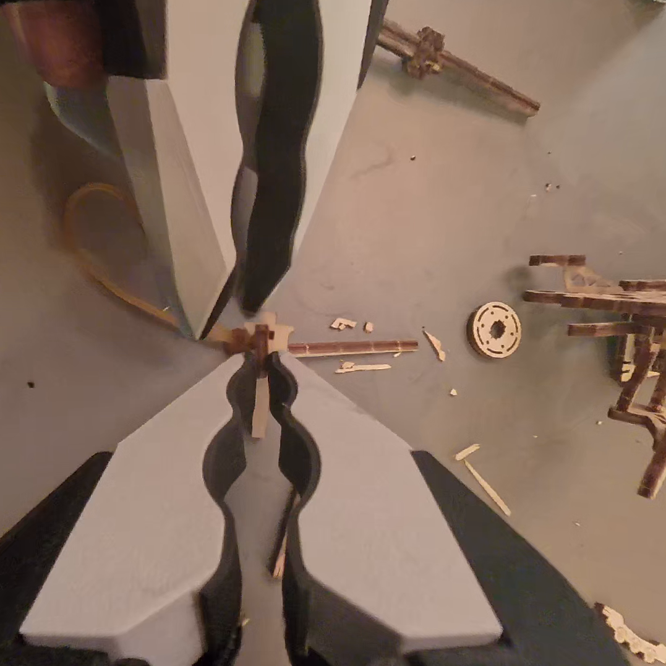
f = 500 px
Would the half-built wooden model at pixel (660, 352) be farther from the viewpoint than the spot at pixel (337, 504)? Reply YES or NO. YES
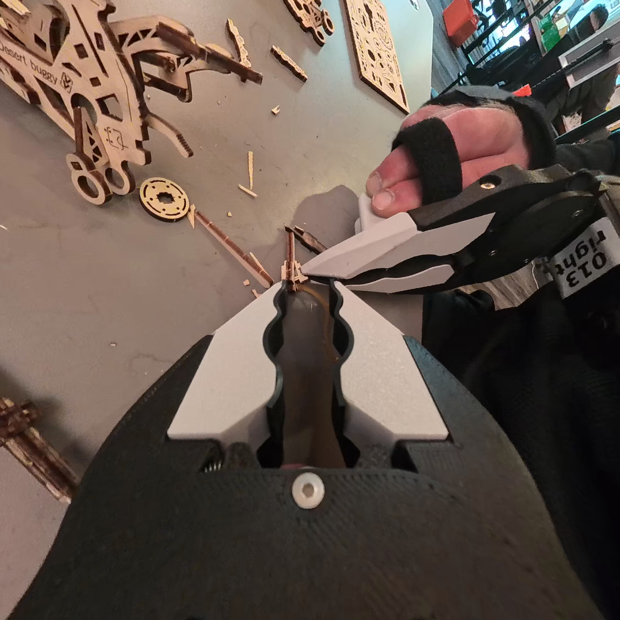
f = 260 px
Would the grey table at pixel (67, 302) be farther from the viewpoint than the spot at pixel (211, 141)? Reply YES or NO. NO
